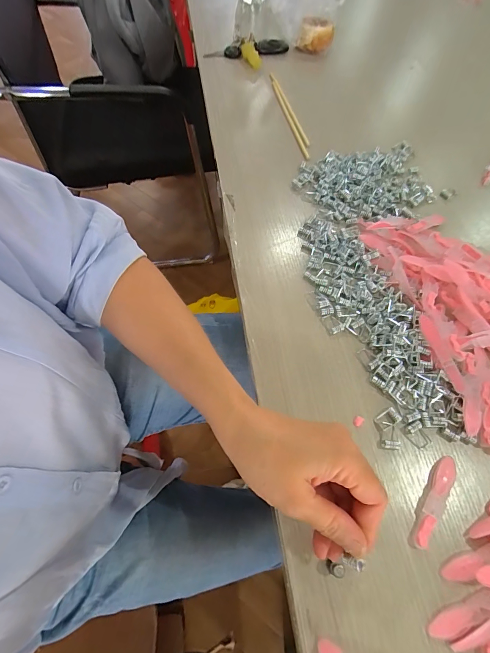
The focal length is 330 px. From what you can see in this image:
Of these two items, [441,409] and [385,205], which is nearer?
[441,409]

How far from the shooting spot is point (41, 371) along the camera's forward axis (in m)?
0.21

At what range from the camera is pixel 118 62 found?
91.8 cm

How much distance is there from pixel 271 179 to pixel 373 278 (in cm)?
19.1

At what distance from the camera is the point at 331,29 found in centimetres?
54.4

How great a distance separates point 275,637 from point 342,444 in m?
0.85

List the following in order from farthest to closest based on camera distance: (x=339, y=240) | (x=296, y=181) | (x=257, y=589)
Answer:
(x=257, y=589), (x=296, y=181), (x=339, y=240)

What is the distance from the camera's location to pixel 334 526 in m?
0.21

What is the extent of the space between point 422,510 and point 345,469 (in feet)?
0.39

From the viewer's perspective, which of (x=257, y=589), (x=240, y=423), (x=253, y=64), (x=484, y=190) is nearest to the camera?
(x=240, y=423)

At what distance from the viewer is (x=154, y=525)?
41.6cm

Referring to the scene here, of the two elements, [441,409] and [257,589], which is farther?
[257,589]

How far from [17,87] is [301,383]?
849mm

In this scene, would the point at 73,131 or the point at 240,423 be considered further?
the point at 73,131

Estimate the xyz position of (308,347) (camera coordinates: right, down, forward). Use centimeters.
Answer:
(6.3, 2.1, 32.6)

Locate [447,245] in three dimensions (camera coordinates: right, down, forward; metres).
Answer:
(0.226, -0.091, 0.365)

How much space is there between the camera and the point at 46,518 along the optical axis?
23.7 centimetres

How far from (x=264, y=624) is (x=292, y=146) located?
100.5 centimetres

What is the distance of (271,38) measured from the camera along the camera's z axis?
581 millimetres

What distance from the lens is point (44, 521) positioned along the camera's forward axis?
23.5 centimetres

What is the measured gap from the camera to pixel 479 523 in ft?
0.86

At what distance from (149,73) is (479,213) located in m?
1.56

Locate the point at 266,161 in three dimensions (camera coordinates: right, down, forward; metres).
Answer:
(0.030, -0.228, 0.451)
